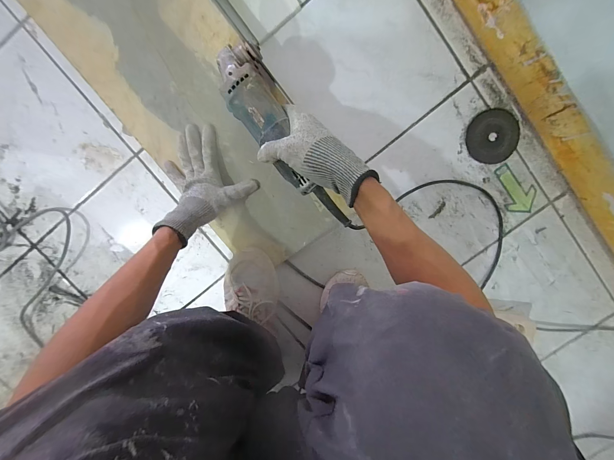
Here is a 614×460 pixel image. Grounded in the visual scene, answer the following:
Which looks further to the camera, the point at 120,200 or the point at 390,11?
the point at 120,200

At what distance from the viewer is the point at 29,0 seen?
484 millimetres

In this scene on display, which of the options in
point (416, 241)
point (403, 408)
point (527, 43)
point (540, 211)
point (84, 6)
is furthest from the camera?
point (540, 211)

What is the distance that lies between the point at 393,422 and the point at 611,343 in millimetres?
844

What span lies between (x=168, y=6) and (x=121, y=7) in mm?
93

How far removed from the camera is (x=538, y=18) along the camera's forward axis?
39.1 cm

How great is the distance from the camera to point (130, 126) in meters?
0.520

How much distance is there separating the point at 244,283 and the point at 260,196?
16.9 cm

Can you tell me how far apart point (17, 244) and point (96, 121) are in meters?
0.318

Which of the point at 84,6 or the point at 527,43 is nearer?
the point at 527,43

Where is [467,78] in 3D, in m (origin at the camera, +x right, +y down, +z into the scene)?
(0.307, -0.290, 0.510)

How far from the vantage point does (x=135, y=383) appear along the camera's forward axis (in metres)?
0.184

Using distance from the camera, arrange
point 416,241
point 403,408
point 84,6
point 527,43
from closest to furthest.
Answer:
point 403,408 → point 416,241 → point 527,43 → point 84,6

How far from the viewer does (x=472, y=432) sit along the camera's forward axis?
10.3 centimetres

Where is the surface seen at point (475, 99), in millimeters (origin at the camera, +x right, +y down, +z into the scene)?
(327, -253, 515)

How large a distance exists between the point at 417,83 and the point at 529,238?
0.394 meters

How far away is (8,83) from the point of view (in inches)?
20.21

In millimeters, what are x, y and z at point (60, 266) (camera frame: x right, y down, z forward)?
(-519, 76, 561)

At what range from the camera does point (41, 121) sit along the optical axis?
1.699ft

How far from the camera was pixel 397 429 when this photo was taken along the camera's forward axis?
0.108m

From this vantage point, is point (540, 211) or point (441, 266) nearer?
point (441, 266)

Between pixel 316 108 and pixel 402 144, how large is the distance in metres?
0.182

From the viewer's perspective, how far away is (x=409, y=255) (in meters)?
0.321
